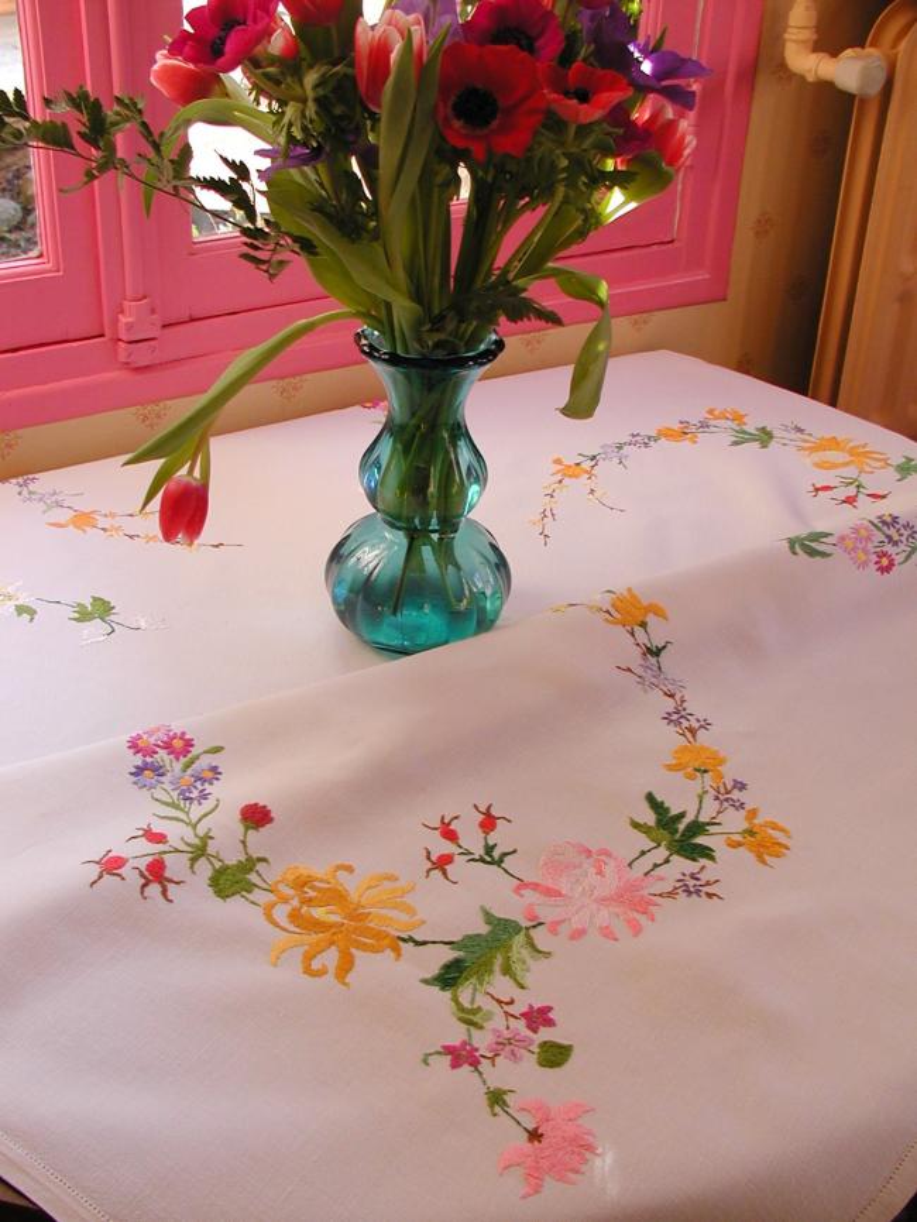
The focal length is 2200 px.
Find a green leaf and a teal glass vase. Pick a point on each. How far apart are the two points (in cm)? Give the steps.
Green leaf: pixel (229, 390), depth ≈ 141.0 cm
Teal glass vase: pixel (421, 512), depth ≈ 152.7 cm
Offset across the image ≈ 14.2 cm
Depth offset = 152.7 − 141.0 = 11.7 cm
Total distance = √(offset across the image² + depth offset²) = √(14.2² + 11.7²) = 18.4 cm
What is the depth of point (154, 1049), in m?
1.217
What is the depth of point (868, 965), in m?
1.300
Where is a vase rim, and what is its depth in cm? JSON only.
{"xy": [428, 361], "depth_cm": 146.4}
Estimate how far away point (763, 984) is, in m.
1.282
